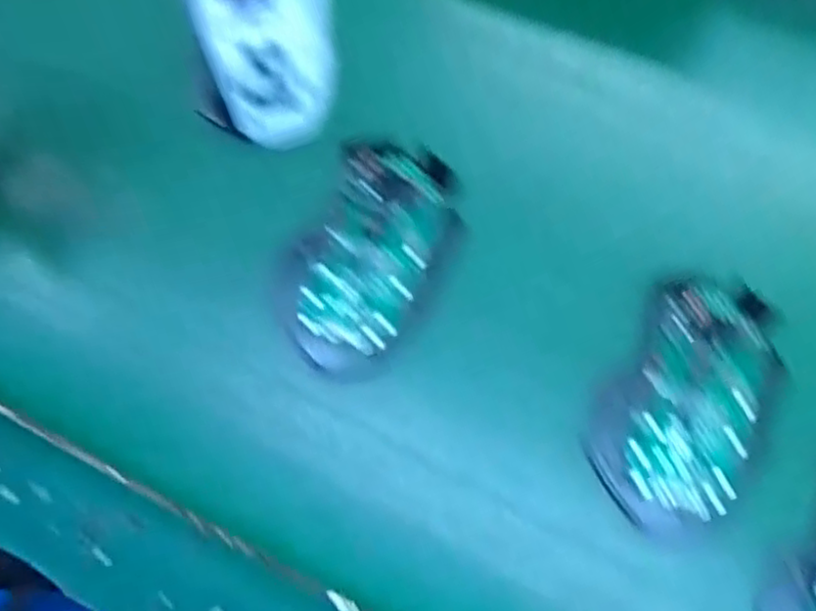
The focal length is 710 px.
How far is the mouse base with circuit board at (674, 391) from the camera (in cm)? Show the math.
Opposite edges: (749, 288), (631, 523)
Physical size ≈ 11.8 cm
Size in the image = √((749 − 631)² + (523 − 288)²) = 263 px
Distance = focal length × physical size ÷ size in the image = 710 × 11.8 ÷ 263 = 31.9 cm
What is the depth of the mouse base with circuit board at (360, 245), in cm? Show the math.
Opposite edges: (426, 151), (315, 370)
Physical size ≈ 11.6 cm
Size in the image = √((426 − 315)² + (370 − 151)²) = 246 px
Distance = focal length × physical size ÷ size in the image = 710 × 11.6 ÷ 246 = 33.5 cm
